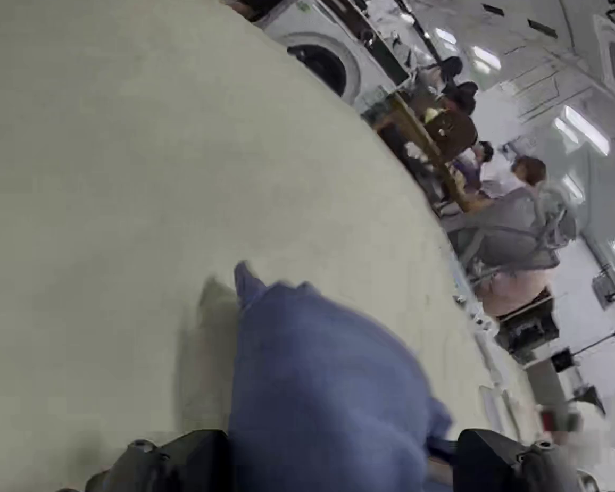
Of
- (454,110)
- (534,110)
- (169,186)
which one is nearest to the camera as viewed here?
(169,186)

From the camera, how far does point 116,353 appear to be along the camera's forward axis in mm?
93

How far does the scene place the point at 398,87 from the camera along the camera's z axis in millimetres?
1223

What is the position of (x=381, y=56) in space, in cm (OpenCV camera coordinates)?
(28.3, -80.9, 110.6)

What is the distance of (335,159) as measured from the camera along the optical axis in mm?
457

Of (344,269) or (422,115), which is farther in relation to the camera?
(422,115)

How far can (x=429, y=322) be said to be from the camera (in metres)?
0.38

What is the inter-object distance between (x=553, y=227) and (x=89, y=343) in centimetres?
147.1

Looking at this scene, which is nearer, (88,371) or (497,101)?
(88,371)

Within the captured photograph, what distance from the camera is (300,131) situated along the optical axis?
404 millimetres

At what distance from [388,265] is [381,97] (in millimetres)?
1159

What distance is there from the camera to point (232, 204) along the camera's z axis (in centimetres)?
19.9

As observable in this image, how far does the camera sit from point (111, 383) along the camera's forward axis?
8.5 cm

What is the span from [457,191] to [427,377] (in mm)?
1505

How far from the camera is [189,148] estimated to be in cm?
19.5

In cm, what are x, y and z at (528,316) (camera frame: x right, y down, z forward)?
(486.6, 141.0, 536.8)

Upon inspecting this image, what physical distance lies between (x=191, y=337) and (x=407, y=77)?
142.3 centimetres

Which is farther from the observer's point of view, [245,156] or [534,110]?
[534,110]

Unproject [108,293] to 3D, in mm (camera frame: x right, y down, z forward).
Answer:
(-80, 16, 104)

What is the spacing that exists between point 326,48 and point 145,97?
1.14 meters

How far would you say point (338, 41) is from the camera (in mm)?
1050

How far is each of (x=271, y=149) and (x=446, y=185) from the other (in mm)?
1519

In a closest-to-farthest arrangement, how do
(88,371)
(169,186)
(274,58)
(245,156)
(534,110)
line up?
(88,371)
(169,186)
(245,156)
(274,58)
(534,110)
